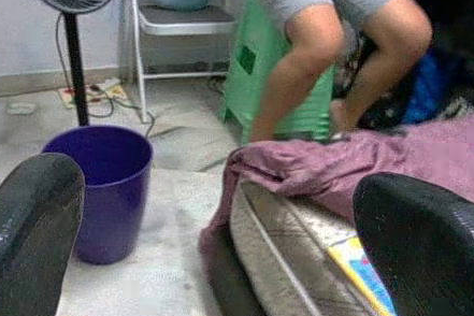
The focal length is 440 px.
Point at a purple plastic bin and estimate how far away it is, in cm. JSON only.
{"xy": [113, 213], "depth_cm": 96.8}
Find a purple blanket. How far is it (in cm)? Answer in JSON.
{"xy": [460, 155], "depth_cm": 85.7}
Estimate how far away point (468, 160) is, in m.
0.840
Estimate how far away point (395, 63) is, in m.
1.206
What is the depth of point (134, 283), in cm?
105.0
